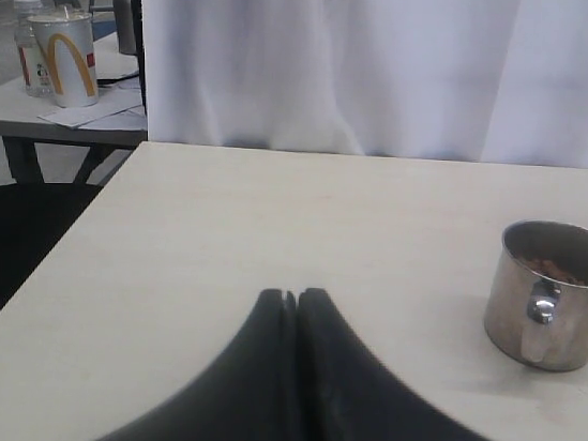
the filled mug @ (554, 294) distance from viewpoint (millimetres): 332
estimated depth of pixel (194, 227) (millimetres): 528
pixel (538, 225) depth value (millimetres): 395
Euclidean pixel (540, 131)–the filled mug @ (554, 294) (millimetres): 394
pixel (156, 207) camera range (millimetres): 560
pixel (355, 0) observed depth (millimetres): 592
